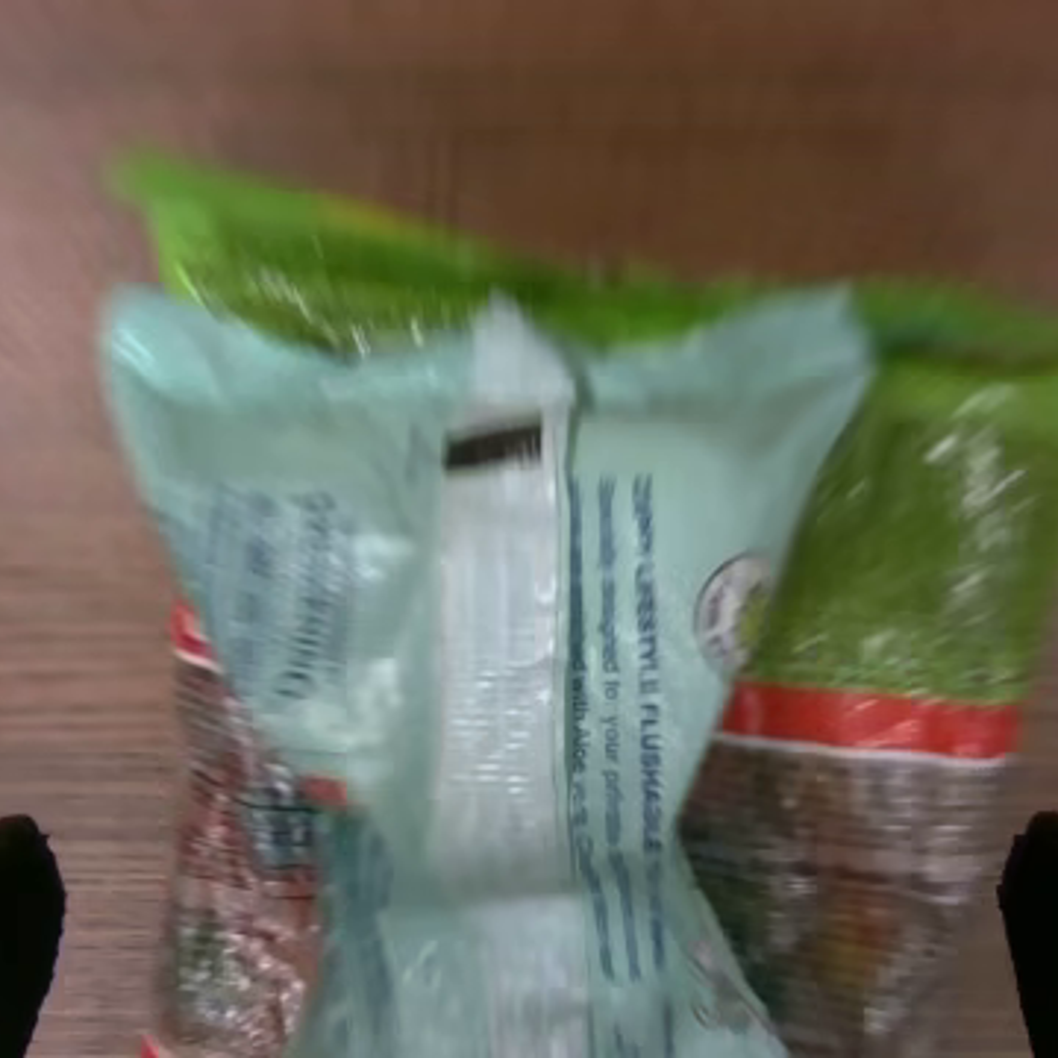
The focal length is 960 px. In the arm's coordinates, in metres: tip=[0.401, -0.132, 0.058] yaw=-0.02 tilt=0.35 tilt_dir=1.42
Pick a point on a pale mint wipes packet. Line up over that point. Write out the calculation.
Pale mint wipes packet: pixel (480, 512)
Going straight down, the gripper lands at: (523, 823)
Gap right in the image ~ -0.006 m
Gap up in the image ~ 0.035 m
Image right, in the arm's axes = (cos(yaw), sin(yaw)) = (cos(-0.02), sin(-0.02)) = (1.000, -0.020)
Image up, in the arm's axes = (-sin(yaw), cos(yaw)) = (0.020, 1.000)
Move = gap right * image right + gap up * image up = -0.006 * (1.000, -0.020) + 0.035 * (0.020, 1.000) = (-0.005, 0.035) m
Target = tip + move = (0.401, -0.132) + (-0.005, 0.035) = (0.396, -0.097) m
Length of the move = sqrt((-0.005)**2 + 0.035**2) = 0.035 m
Lined up to begin with (within 0.02 m)? 0.035 >= 0.02, so no
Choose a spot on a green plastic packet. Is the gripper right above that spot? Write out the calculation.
Green plastic packet: pixel (844, 794)
Going straight down, the gripper lands at: (523, 823)
Gap right in the image ~ 0.046 m
Gap up in the image ~ -0.007 m, after correcting for the viewing angle (in raw pixels, the point is above the landing spot)
Image right, in the arm's axes = (cos(yaw), sin(yaw)) = (cos(-0.02), sin(-0.02)) = (1.000, -0.020)
Image up, in the arm's axes = (-sin(yaw), cos(yaw)) = (0.020, 1.000)
Move = gap right * image right + gap up * image up = 0.046 * (1.000, -0.020) + (-0.007) * (0.020, 1.000) = (0.046, -0.008) m
Target = tip + move = (0.401, -0.132) + (0.046, -0.008) = (0.447, -0.140) m
Length of the move = sqrt(0.046**2 + (-0.008)**2) = 0.047 m
Lined up (within 0.02 m)? 0.047 >= 0.02, so no
